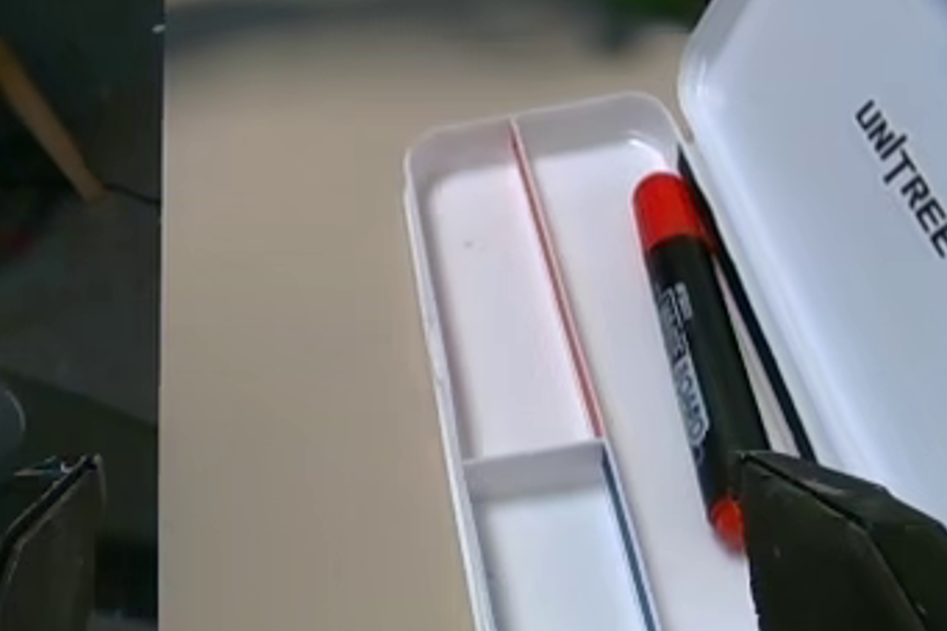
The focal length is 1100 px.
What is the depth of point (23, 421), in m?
0.522
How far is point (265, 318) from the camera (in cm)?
33.1
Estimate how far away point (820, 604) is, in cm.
10.1
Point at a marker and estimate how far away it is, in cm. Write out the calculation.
Location: (723, 423)
Edges: (674, 368), (741, 349)
Size in pixels = √((741 - 674)² + (368 - 349)²) = 70 px
Physical size ≈ 1.7 cm
Distance = focal length × physical size / size in pixels = 1100 × 1.7 / 70 = 26.7 cm
